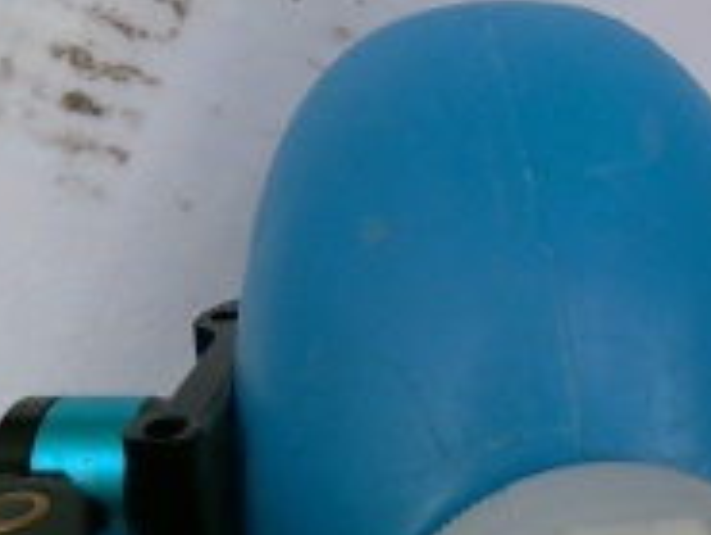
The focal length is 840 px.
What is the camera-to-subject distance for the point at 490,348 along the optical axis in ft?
0.259

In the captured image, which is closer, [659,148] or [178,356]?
[659,148]

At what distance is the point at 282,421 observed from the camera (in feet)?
0.284

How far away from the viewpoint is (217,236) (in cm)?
24.0

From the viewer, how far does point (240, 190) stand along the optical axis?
0.238m

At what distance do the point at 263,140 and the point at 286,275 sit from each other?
14.8 cm

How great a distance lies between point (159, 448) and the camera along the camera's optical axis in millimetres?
83

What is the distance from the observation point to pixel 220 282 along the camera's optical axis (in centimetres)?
24.1

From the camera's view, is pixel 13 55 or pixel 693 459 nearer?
pixel 693 459

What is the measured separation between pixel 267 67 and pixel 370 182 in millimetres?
151

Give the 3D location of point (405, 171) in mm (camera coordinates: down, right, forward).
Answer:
(-10, 6, 90)

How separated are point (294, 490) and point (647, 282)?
0.135 ft

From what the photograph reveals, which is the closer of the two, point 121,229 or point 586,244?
point 586,244

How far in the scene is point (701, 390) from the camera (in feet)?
0.255

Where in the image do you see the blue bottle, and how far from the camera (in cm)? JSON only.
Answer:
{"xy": [536, 259], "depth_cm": 8.2}

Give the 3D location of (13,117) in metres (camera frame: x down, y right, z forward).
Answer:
(-0.039, -0.090, 0.238)

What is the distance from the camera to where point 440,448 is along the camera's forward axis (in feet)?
0.251

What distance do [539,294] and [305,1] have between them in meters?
0.170
